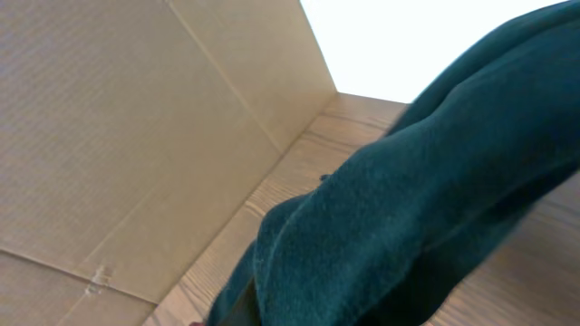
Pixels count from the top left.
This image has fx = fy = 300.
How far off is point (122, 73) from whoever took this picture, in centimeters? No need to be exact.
Around 40 centimeters
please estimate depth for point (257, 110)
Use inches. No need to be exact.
Around 23 inches
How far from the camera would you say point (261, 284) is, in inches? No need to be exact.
Around 3 inches
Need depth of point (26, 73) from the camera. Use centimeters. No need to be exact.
Around 34 centimeters
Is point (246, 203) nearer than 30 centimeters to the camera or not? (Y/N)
N
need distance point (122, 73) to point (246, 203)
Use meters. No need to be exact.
Around 0.32 meters
